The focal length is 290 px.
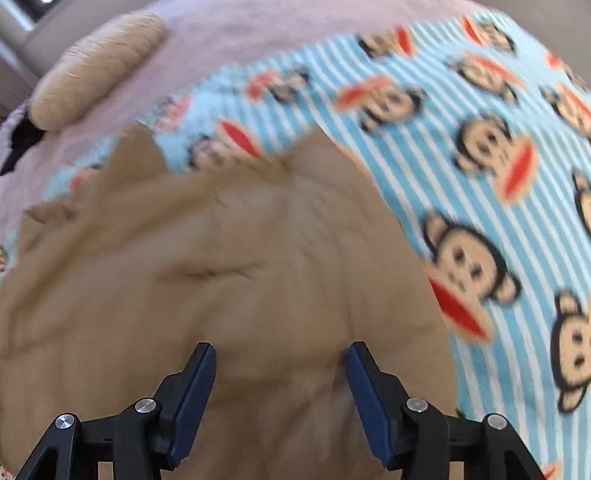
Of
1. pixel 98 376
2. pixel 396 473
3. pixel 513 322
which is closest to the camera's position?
pixel 396 473

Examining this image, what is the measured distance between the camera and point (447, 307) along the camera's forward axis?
6.43 inches

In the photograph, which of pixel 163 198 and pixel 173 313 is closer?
pixel 173 313

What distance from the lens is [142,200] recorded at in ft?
0.589

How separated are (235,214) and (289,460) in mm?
129

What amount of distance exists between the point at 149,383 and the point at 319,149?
0.537ft

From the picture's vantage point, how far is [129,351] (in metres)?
0.122

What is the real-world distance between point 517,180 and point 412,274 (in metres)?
0.141

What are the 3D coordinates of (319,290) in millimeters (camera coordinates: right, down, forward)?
(11, 23, 132)

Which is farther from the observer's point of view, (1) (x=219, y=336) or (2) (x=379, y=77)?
(2) (x=379, y=77)

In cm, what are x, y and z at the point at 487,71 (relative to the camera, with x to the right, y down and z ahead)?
(20.0, -18.3, 21.5)

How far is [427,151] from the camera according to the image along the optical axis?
205 millimetres

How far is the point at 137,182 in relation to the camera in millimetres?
205

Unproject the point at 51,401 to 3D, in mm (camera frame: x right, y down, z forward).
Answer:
(-164, 102, 118)

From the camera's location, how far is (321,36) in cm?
31.8

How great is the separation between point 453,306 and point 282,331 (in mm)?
114

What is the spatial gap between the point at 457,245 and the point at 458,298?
36mm

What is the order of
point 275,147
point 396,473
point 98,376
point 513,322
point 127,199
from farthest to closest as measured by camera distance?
point 275,147 → point 127,199 → point 513,322 → point 98,376 → point 396,473

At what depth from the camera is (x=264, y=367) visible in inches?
4.64

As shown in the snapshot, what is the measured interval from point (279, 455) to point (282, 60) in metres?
0.380

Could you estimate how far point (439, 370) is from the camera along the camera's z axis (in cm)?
10.7

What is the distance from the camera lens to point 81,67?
0.361 metres

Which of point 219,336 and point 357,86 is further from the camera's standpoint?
point 357,86
